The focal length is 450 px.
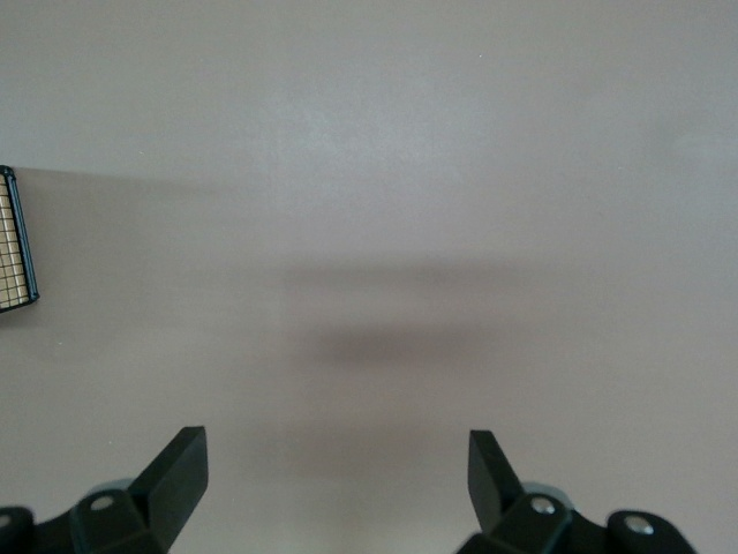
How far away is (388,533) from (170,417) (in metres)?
0.319

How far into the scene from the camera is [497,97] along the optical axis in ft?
1.612

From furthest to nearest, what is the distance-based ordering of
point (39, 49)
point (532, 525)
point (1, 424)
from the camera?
point (1, 424) > point (39, 49) > point (532, 525)

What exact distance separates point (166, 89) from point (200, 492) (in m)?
0.477

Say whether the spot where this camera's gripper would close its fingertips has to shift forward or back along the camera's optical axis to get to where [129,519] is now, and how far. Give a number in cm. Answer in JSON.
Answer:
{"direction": "back", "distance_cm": 6.1}

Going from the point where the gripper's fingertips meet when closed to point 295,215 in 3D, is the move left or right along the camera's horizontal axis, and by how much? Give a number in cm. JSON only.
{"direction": "left", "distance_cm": 7.7}

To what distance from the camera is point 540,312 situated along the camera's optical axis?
20.92 inches

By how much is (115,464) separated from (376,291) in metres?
0.404

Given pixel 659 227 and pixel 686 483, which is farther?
pixel 686 483

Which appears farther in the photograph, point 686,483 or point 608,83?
point 686,483

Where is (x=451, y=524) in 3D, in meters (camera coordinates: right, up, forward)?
(0.104, -0.321, 0.579)

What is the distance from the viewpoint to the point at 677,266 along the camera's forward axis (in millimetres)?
521

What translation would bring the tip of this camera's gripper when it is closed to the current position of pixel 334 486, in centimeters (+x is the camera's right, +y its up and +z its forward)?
(-3.7, -20.7, 40.7)

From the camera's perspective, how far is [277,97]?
492mm

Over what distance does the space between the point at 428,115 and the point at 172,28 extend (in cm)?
29.5

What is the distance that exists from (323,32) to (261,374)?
15.67 inches

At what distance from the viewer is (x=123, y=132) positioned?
49.9 cm

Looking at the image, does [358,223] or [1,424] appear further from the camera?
[1,424]

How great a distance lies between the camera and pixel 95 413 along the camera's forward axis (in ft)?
1.824

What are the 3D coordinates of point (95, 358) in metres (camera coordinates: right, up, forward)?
(-0.340, -0.098, 0.544)

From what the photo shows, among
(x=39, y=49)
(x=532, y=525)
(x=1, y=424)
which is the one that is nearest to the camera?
(x=532, y=525)

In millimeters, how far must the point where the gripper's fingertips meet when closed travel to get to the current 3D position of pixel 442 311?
380

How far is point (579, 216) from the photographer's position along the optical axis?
20.18 inches

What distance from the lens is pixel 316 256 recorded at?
1.710 feet

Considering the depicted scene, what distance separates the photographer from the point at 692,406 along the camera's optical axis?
0.550 meters

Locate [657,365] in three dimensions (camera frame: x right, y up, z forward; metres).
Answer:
(0.350, -0.106, 0.542)

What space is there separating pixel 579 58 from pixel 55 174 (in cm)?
60.3
